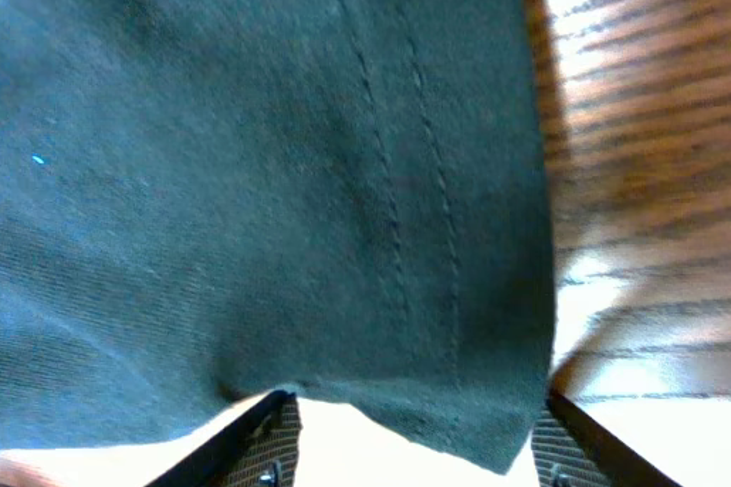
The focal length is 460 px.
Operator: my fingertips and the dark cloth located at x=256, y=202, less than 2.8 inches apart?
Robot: Yes.
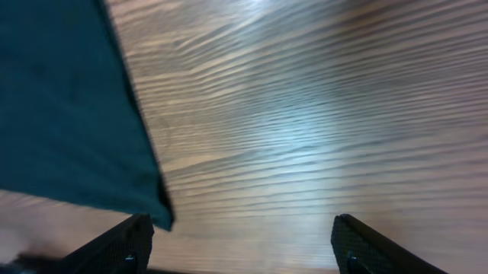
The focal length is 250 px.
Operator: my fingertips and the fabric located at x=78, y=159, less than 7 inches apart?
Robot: No.
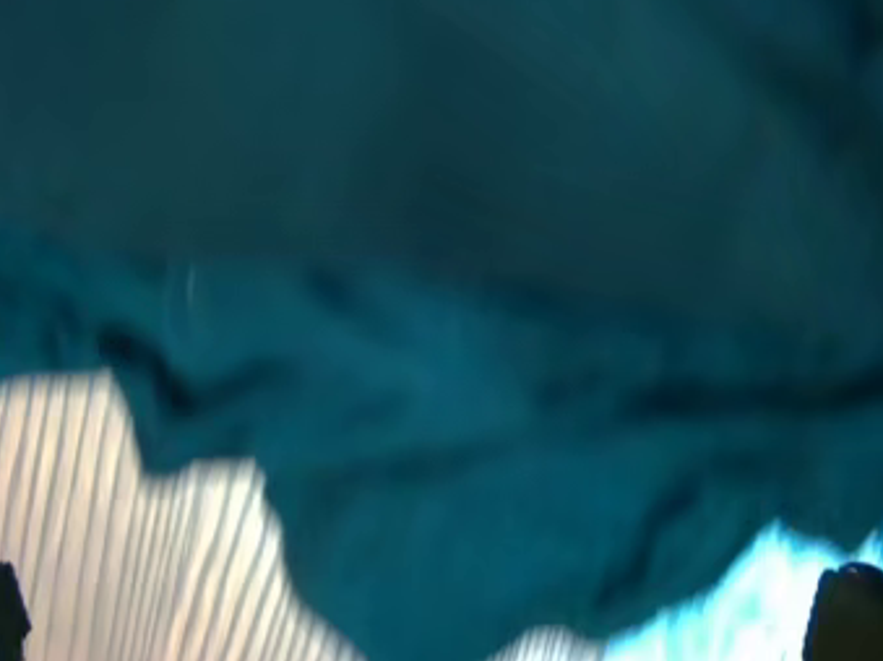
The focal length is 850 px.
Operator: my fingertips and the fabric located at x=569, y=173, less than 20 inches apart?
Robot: Yes.
